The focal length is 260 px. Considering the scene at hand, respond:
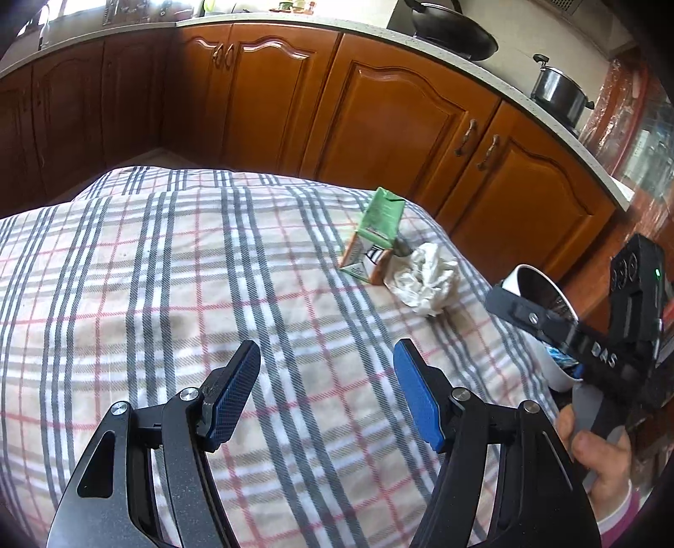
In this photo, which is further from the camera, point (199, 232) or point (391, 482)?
point (199, 232)

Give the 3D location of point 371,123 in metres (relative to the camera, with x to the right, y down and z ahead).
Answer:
(0.125, -0.417, 0.609)

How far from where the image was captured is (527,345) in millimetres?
210

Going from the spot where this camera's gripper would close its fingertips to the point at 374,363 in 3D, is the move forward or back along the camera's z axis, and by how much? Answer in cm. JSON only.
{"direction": "forward", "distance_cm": 4.1}

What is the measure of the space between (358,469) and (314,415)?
0.04m

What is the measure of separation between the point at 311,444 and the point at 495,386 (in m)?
0.17

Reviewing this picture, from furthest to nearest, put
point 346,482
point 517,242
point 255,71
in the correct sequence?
point 255,71
point 517,242
point 346,482

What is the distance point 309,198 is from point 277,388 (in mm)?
197

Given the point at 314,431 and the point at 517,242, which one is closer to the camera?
the point at 314,431

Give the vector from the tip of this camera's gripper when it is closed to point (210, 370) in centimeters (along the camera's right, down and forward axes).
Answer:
(-6.7, 2.0, 0.5)

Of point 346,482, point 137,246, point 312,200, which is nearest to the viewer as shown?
point 346,482

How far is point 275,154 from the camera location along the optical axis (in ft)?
2.66

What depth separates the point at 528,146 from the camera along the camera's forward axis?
427 millimetres

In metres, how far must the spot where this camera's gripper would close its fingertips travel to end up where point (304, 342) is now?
0.04

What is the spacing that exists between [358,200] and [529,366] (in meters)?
0.27

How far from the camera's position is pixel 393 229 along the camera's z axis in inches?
8.36

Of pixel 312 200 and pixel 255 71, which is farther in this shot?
pixel 255 71

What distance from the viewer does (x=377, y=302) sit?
21.1 centimetres

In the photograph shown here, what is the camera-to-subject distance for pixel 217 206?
0.23 meters

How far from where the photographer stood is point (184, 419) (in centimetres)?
6.2

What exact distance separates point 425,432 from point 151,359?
14.9 centimetres

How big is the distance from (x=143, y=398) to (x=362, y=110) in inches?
29.25

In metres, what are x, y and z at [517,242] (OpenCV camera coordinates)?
(0.539, -0.098, 0.580)

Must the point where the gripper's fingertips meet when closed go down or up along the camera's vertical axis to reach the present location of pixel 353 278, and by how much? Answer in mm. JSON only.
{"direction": "up", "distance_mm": 34}

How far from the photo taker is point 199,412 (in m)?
0.07

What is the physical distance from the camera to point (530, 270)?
12.36 inches

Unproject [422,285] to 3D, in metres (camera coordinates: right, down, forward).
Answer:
(0.076, 0.006, 0.193)
